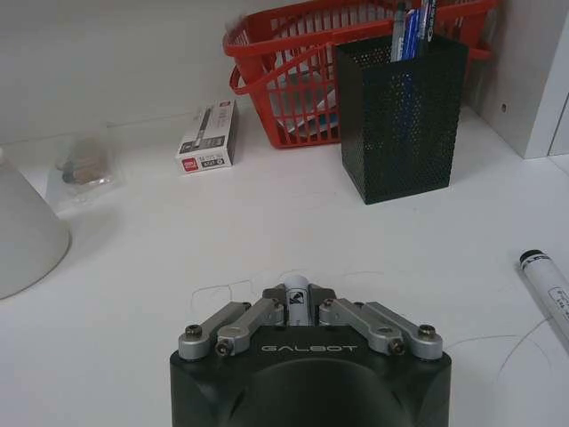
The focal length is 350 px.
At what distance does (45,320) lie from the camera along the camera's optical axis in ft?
0.825

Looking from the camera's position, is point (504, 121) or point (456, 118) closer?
point (456, 118)

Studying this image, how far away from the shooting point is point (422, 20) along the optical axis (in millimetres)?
254

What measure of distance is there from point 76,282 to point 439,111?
12.04 inches

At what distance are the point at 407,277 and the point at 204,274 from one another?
0.471 feet

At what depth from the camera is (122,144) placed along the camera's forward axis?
0.482 m

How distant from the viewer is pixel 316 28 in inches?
17.40

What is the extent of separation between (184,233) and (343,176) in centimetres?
15.4

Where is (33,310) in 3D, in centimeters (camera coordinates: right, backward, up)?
(-18.6, -26.1, -7.1)

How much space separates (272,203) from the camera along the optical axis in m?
0.315

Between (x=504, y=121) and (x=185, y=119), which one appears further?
(x=185, y=119)

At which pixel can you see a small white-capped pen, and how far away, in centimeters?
[298,303], 19.2 centimeters

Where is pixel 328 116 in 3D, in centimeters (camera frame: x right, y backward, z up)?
(4.9, -35.1, 10.2)

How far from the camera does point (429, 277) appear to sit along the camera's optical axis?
222mm

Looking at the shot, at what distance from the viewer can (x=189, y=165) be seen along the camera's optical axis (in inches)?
14.82

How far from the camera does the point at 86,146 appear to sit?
458mm

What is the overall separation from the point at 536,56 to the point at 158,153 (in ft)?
1.295

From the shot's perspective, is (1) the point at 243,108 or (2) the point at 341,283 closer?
(2) the point at 341,283
